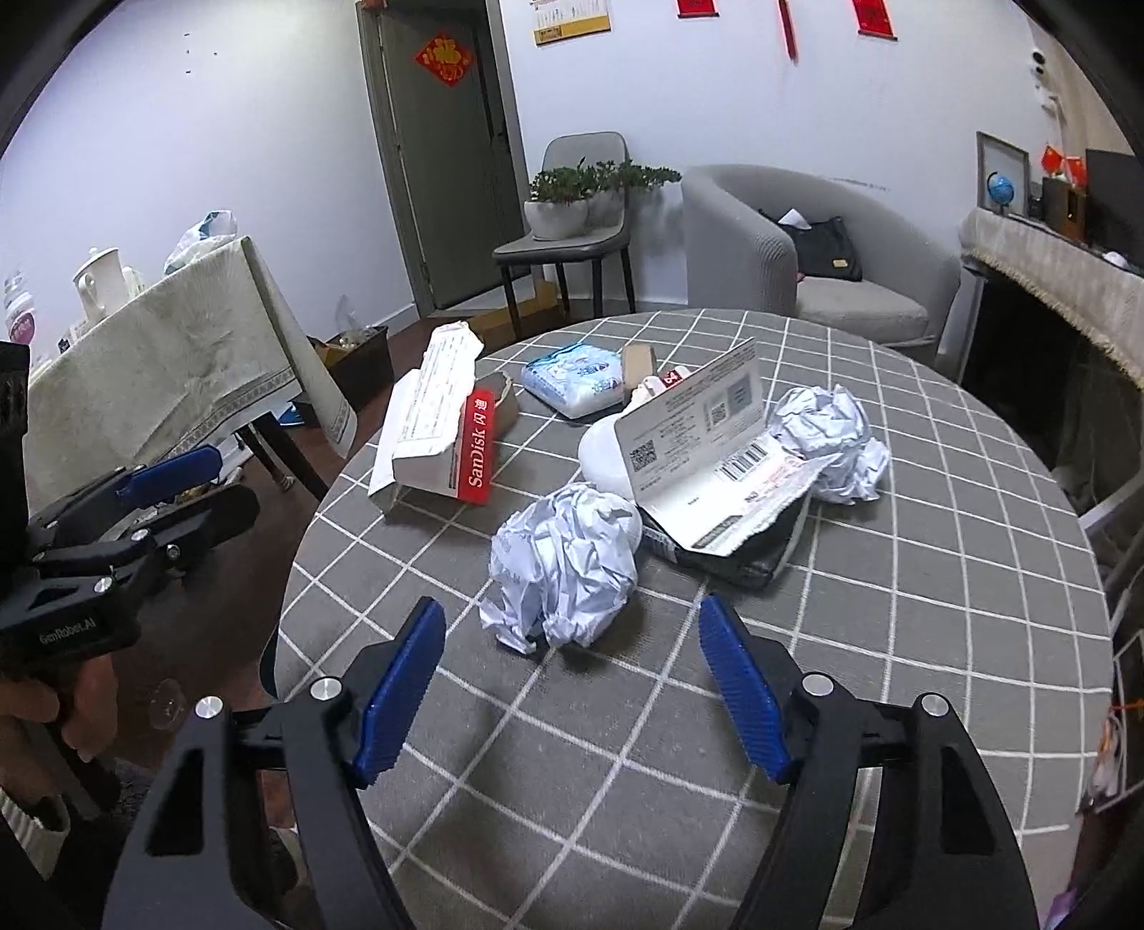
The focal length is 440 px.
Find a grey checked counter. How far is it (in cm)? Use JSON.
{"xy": [929, 572], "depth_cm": 14.3}
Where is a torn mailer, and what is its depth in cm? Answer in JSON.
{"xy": [705, 451], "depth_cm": 18.0}
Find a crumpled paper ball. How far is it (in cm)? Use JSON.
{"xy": [565, 565], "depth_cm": 13.6}
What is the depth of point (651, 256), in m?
1.55
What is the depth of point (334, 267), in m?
1.72
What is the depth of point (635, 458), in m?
0.17
